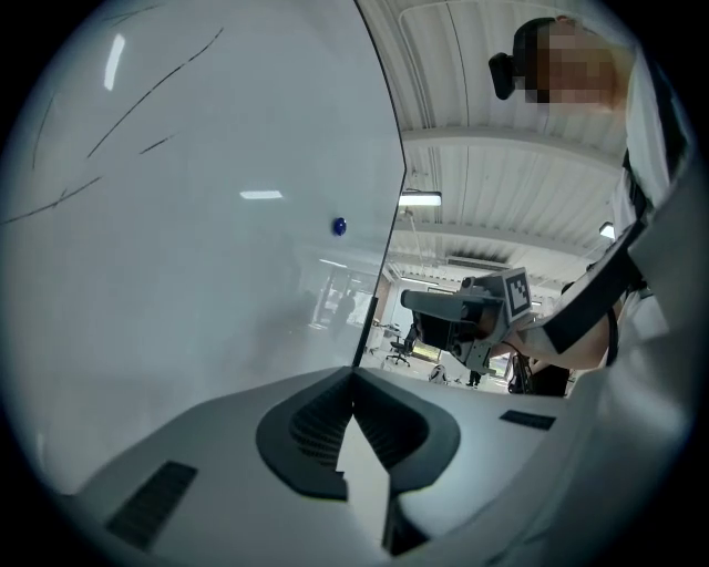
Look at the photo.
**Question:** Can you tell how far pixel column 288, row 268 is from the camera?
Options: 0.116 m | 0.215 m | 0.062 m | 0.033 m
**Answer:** 0.215 m

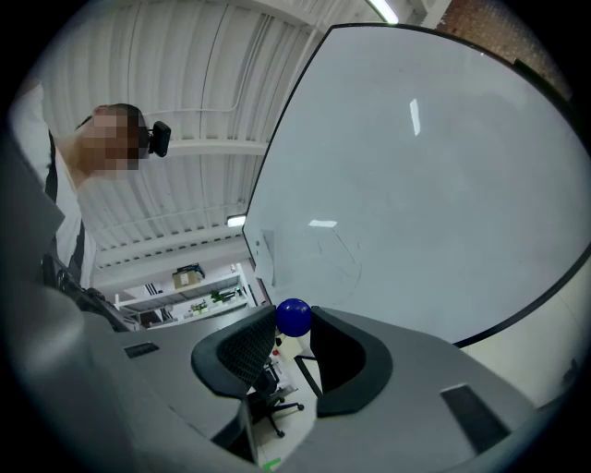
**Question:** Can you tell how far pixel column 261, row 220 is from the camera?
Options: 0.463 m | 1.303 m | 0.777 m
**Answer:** 0.777 m

